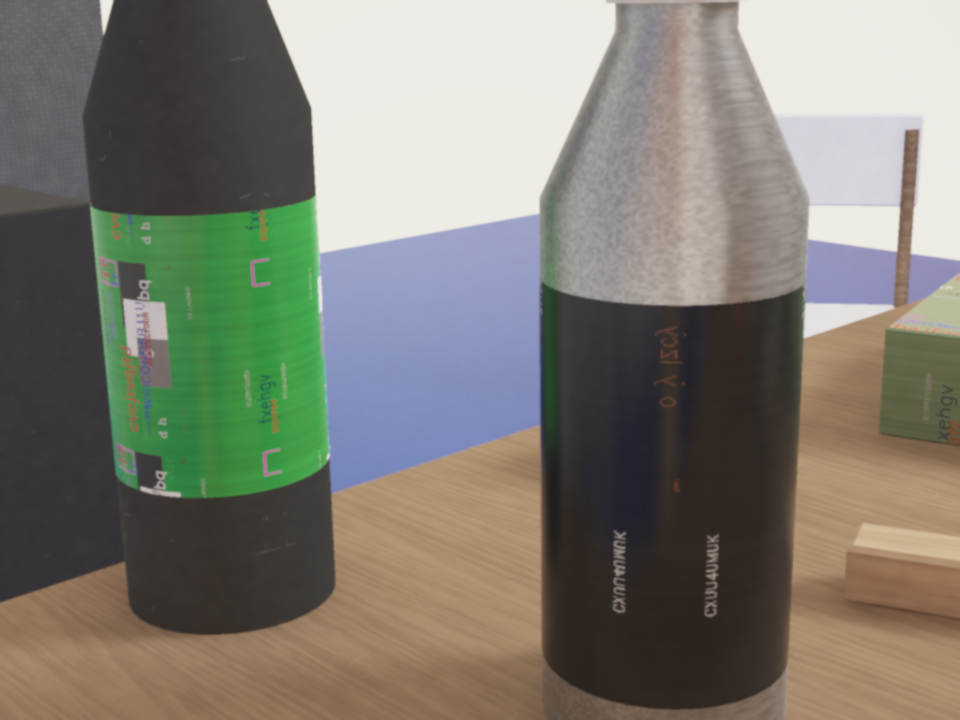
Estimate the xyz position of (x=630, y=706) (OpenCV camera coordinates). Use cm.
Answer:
(3.3, 7.7, 29.8)

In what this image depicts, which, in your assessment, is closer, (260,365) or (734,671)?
(734,671)

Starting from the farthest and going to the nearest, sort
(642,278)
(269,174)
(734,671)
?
(269,174) > (734,671) > (642,278)

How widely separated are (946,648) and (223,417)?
0.650 feet

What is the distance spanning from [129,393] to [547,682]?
13.3 cm

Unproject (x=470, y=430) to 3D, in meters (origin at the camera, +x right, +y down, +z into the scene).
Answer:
(-0.025, 0.182, 3.485)

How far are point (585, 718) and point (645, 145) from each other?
13.0 centimetres

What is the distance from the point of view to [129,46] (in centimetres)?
33.4

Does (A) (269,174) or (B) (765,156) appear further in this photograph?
(A) (269,174)

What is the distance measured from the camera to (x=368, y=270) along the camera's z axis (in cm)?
547.1

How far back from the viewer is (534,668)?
0.346 metres

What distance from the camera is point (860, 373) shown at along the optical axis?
598 mm

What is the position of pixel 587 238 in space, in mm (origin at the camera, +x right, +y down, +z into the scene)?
(22, -25, 276)

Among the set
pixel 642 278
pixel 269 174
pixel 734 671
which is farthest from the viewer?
pixel 269 174

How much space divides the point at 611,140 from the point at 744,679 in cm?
12.2

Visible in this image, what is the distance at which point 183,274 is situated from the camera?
0.340m

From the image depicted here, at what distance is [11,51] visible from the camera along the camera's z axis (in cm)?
319.4

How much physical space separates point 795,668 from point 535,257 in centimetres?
535.1

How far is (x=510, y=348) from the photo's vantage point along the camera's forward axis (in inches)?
167.76

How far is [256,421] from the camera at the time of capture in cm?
35.5

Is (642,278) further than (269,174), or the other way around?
(269,174)

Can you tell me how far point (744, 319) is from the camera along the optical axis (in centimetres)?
27.5

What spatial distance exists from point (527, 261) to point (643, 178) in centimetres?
533.5
